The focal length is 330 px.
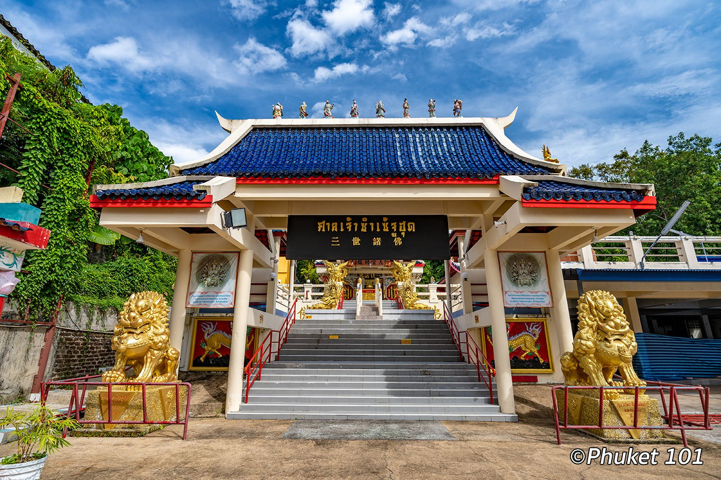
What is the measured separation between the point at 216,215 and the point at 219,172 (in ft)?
4.84

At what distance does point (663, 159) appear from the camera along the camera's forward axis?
85.8 feet

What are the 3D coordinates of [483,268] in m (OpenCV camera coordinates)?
(3.96, 0.91, 10.73)

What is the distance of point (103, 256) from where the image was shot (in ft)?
58.5

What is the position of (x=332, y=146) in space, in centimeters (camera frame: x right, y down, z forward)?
(-81, -270, 955)

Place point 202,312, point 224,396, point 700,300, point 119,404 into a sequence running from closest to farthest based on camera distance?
point 119,404 → point 224,396 → point 202,312 → point 700,300

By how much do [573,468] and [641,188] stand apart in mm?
5331

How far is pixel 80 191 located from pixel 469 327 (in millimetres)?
14321

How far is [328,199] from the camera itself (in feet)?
24.9

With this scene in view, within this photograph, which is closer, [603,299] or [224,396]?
[603,299]

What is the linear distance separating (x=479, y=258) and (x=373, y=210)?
3.17m

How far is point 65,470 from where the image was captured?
166 inches

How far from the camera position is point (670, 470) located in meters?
4.27

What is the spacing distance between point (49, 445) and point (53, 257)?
10690 millimetres

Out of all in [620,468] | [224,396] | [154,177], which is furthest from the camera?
[154,177]

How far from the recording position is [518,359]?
10.2 m

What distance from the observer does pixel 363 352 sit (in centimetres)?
1062

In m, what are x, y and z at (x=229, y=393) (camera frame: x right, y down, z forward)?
(-2.97, 3.47, 7.53)

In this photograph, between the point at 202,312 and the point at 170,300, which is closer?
the point at 202,312

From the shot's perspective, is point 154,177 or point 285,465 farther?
point 154,177

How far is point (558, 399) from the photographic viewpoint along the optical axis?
6.80 metres

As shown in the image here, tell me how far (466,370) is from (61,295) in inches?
520

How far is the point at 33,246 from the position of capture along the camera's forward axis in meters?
7.86
